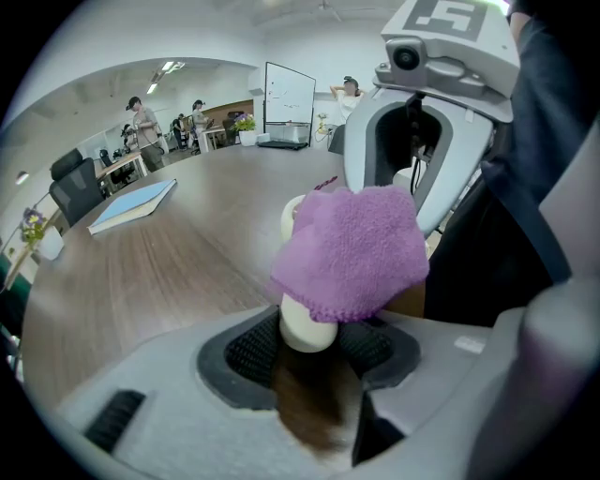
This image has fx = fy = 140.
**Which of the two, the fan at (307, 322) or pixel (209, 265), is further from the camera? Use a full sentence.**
Between the fan at (307, 322) and pixel (209, 265), the more distant from the lens is pixel (209, 265).

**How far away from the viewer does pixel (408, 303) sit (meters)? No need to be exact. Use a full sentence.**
In camera coordinates, pixel (408, 303) has a depth of 0.11 meters.

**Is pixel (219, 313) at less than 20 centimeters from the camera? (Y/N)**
Y

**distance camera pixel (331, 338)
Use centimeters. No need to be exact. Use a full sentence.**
Pixel (331, 338) sits 6 centimeters from the camera.

